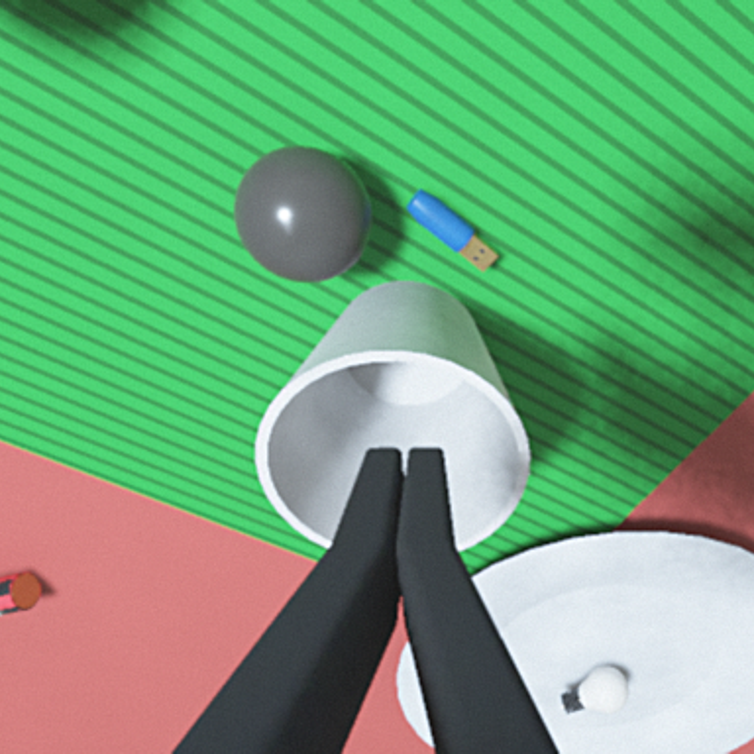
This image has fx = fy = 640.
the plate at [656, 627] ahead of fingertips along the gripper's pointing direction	0.15 m
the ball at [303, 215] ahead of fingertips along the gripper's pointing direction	0.11 m
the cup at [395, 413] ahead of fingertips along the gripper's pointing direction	0.14 m
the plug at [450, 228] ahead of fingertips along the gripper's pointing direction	0.14 m
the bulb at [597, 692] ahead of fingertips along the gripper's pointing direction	0.13 m
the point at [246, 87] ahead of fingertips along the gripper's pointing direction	0.15 m
